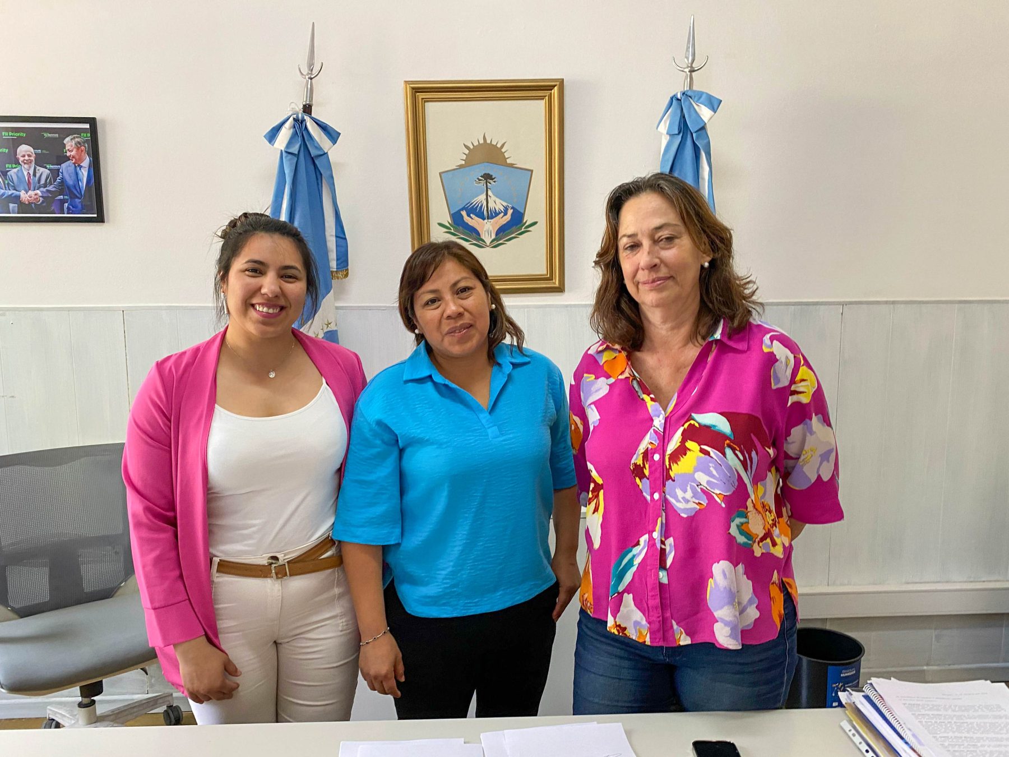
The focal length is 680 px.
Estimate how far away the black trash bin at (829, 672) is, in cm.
218.9
